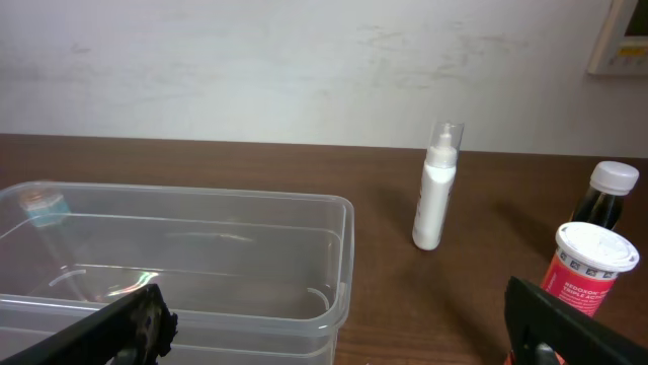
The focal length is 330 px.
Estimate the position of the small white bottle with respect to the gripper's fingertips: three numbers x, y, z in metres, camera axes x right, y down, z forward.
(0.116, -0.047, 0.224)
